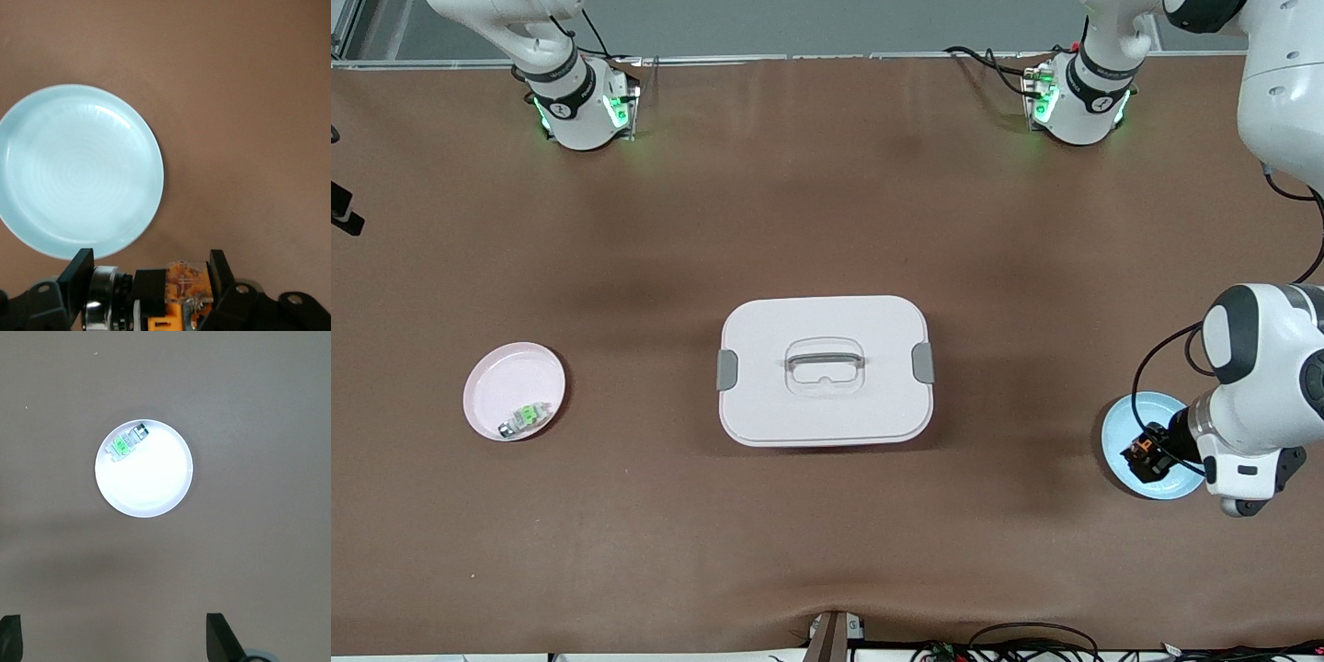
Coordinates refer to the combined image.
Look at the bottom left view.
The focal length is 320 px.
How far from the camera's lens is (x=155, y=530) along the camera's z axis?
622mm

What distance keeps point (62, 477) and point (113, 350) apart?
25.8 centimetres

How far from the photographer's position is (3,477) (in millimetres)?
594

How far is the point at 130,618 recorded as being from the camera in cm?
63.8

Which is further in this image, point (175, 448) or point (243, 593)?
point (243, 593)

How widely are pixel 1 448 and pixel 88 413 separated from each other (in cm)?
18.5

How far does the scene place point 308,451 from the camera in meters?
0.623

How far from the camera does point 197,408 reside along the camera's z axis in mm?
603

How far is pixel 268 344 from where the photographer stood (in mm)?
599

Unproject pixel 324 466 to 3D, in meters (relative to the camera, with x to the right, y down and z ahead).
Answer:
(0.300, -0.056, 0.628)

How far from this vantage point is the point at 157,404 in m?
0.598

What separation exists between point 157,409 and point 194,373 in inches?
3.71

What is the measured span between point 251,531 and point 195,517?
0.114 m

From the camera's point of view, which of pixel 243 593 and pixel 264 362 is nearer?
pixel 264 362

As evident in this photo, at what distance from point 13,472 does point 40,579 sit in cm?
22.4

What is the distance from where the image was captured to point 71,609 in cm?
62.9

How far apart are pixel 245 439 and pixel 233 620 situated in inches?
14.32

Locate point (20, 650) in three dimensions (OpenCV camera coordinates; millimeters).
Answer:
(-70, 74, 143)

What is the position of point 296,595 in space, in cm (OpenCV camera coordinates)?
(26.2, 19.9, 65.1)

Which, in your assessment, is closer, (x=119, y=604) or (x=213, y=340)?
(x=213, y=340)

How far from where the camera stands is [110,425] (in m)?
0.596
